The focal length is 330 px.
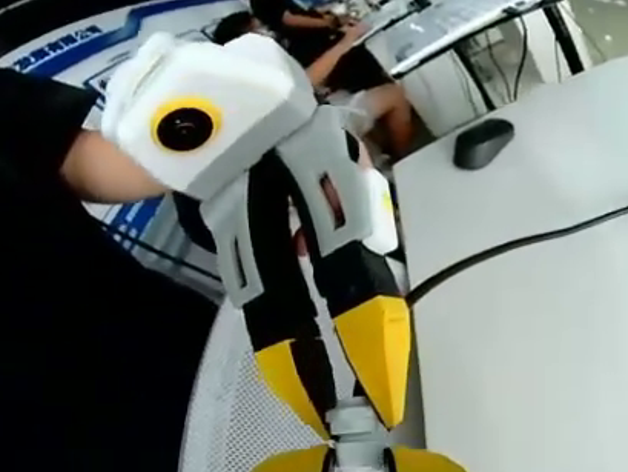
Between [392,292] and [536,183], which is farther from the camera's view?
[536,183]

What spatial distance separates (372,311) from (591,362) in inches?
7.71

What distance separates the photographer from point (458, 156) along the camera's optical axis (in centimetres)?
38.2

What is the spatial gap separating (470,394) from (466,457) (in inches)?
2.07

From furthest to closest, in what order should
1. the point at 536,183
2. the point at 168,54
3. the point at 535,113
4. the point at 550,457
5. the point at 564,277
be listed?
the point at 535,113
the point at 536,183
the point at 564,277
the point at 550,457
the point at 168,54

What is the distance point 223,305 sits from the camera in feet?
0.922

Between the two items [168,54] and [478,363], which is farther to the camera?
[478,363]

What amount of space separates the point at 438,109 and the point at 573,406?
1781mm

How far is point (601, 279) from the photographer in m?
0.186

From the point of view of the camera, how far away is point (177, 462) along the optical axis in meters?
0.178

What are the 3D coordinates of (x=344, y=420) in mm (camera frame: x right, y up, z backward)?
(10, -65, -102)

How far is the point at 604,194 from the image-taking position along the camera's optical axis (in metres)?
0.221

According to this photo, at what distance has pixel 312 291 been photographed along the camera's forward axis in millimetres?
317

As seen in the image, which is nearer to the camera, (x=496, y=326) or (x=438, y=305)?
(x=496, y=326)

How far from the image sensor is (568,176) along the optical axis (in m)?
0.265

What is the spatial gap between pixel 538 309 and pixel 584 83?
37.5 cm

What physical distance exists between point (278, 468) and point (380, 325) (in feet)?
0.184

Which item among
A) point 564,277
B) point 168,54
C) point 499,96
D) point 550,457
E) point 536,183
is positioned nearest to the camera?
point 168,54

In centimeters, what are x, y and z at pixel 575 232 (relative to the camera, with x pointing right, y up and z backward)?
(23.5, 1.4, -22.8)

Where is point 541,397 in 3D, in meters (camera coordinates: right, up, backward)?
(0.164, -0.111, -0.171)

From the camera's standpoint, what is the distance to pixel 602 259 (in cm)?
19.3

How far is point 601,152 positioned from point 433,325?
27.5 cm

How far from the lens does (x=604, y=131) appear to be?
25.4 centimetres
